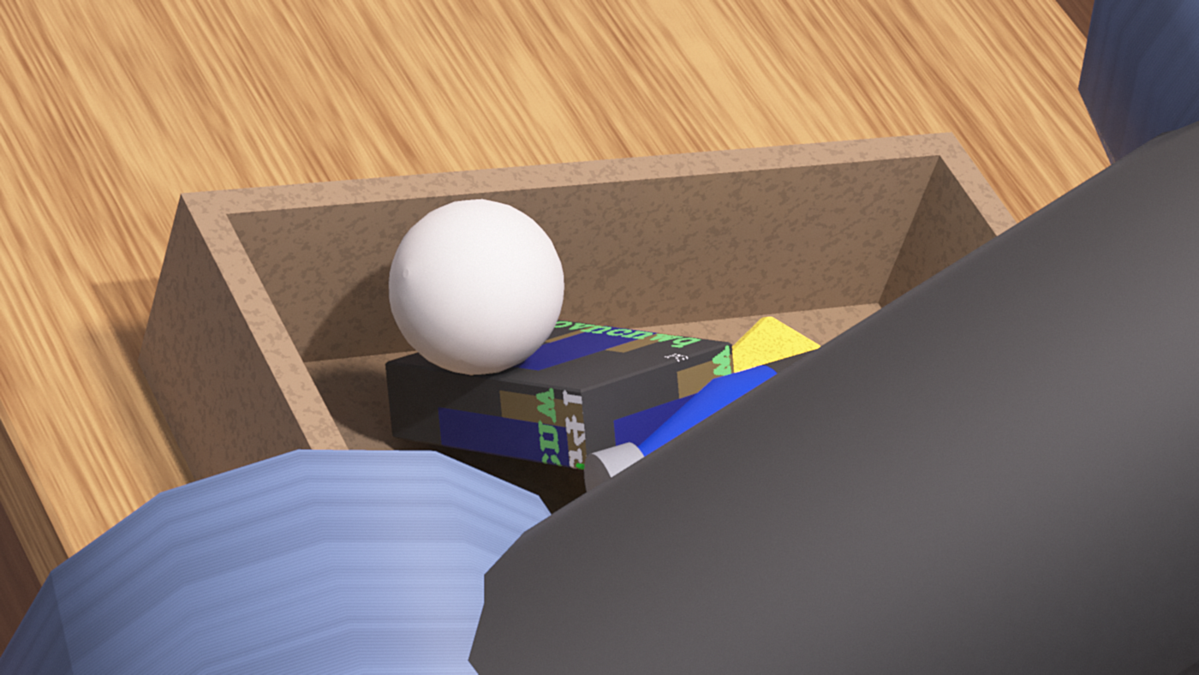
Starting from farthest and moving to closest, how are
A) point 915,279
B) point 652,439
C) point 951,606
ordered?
point 915,279 > point 652,439 > point 951,606

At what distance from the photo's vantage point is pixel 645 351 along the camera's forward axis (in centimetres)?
125.9

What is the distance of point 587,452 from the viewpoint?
121.9 centimetres

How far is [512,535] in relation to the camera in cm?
62.7

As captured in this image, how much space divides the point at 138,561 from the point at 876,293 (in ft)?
2.696

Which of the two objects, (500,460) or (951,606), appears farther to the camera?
(500,460)

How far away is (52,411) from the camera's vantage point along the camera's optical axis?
126.3 cm

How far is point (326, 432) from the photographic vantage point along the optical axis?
1178 mm

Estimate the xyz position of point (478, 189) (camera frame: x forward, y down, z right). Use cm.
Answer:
(128.7, -5.0, -4.1)

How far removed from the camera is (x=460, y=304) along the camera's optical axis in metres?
1.216

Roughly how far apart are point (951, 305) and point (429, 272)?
61.0 cm

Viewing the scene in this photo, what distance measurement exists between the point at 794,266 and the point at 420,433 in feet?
0.589

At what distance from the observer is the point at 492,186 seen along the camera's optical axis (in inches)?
50.83

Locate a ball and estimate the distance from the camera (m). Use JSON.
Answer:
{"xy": [476, 287], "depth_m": 1.215}

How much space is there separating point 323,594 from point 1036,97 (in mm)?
989

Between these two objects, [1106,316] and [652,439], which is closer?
[1106,316]

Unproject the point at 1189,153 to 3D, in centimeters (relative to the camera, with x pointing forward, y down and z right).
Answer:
(62.7, -3.0, 9.6)

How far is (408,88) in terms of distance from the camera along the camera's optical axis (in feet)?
4.741
